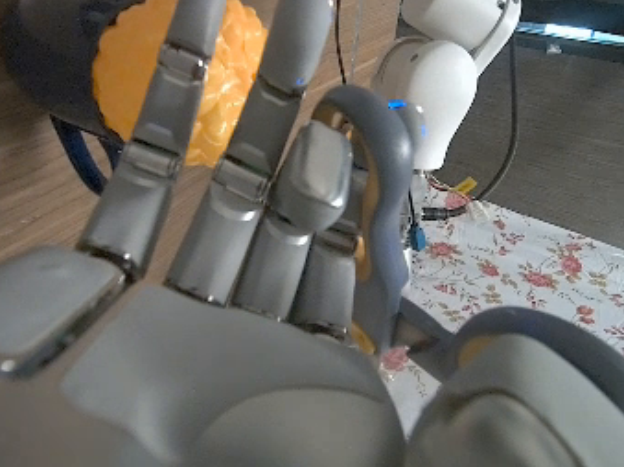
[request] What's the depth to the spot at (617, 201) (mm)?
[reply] 1934
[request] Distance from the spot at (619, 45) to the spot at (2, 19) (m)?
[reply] 2.110
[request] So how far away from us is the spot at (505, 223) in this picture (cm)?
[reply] 130.3
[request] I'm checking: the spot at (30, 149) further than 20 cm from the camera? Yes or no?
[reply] yes
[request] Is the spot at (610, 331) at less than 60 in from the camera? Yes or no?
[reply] yes
